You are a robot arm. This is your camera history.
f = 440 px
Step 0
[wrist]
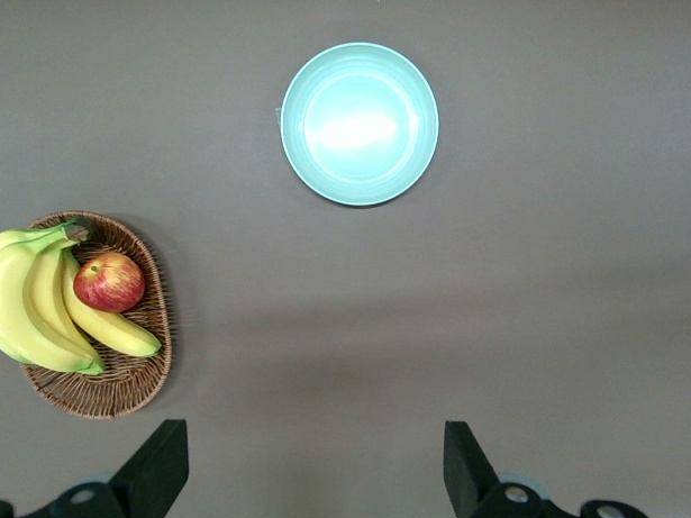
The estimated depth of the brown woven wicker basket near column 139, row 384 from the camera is 58.5 cm.
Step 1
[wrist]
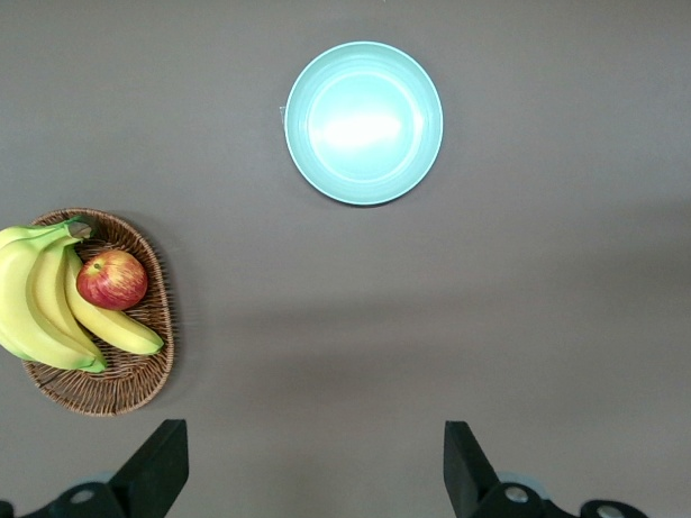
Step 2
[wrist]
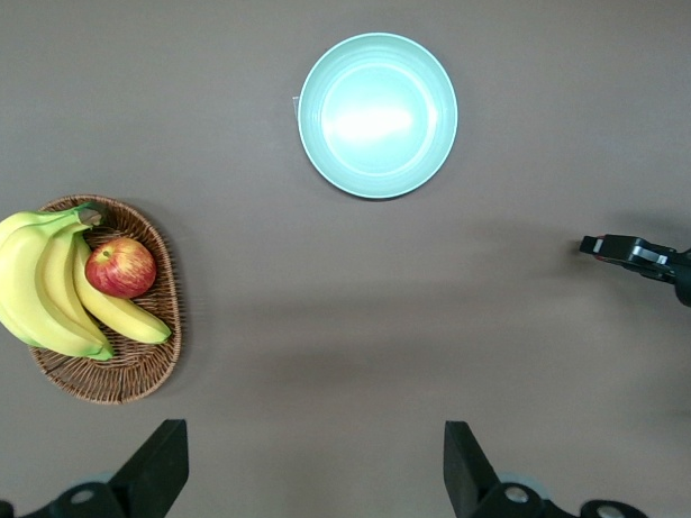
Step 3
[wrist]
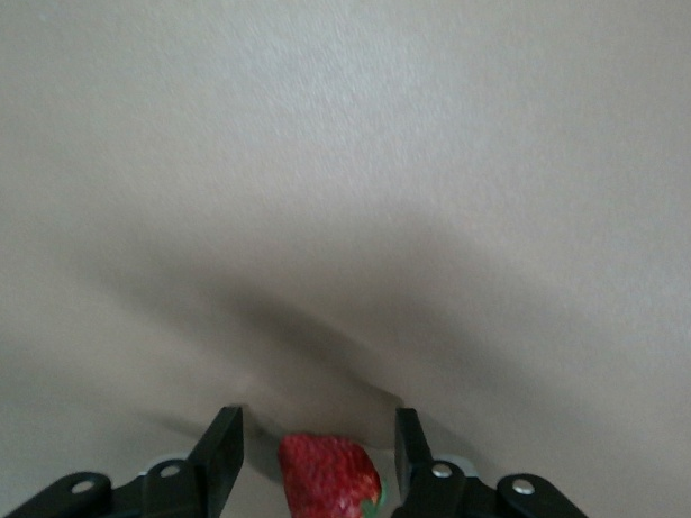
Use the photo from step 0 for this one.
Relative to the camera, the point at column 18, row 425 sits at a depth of 60.8 cm.
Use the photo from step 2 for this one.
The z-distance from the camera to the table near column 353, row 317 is 59.5 cm.
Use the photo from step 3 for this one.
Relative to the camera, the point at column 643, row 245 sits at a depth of 14.1 cm.
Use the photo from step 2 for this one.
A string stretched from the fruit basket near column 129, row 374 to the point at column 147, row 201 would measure 23.7 cm.
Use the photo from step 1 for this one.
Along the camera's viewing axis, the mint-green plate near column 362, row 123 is 55.8 cm out.
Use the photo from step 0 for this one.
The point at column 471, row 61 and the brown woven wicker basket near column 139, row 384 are 61.3 cm apart.
